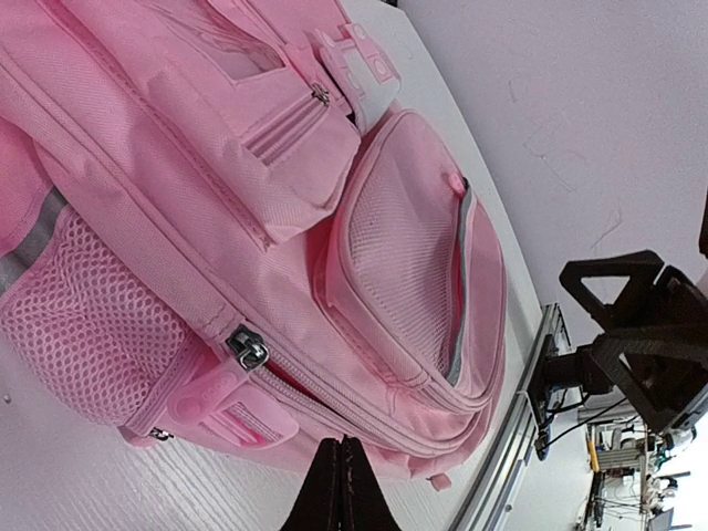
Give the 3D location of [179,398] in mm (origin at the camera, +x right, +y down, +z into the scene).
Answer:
(-62, 52, 126)

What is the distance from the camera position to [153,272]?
113 mm

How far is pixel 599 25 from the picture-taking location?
1.589 feet

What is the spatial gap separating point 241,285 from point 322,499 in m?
0.079

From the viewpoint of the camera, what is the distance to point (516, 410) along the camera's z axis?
486mm

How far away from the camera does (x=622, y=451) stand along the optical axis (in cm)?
217.0

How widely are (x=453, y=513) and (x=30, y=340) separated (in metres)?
0.411

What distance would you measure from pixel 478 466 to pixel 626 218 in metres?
0.535

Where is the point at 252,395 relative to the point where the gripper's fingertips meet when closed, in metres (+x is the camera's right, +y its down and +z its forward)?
(-0.032, -0.005, 0.028)

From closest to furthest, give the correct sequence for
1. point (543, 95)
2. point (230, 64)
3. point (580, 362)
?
point (230, 64) → point (580, 362) → point (543, 95)

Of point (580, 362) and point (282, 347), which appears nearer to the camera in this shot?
point (282, 347)

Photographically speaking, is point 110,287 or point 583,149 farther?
point 583,149

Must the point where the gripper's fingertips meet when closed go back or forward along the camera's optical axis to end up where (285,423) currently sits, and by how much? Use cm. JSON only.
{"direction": "forward", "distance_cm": 3.6}

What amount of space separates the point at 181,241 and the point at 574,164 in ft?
2.352

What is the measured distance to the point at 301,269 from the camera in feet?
0.486

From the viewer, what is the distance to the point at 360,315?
0.150 metres

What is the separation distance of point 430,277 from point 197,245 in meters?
0.126

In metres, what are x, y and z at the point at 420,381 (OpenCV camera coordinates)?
(0.034, 0.055, 0.162)

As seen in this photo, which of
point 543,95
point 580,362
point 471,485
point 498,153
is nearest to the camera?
point 471,485

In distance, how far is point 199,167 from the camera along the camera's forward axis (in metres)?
0.118

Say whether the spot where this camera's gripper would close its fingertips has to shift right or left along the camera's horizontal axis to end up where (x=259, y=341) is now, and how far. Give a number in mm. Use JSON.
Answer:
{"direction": "left", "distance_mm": 29}

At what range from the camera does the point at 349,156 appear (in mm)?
168

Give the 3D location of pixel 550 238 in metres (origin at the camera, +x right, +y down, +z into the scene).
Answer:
(0.417, -0.041, 0.686)

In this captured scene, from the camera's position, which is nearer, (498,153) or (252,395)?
(252,395)

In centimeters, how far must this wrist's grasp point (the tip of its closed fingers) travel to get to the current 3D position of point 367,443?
7.3

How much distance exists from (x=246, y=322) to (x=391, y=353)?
65mm

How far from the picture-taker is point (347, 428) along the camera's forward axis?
0.145 metres
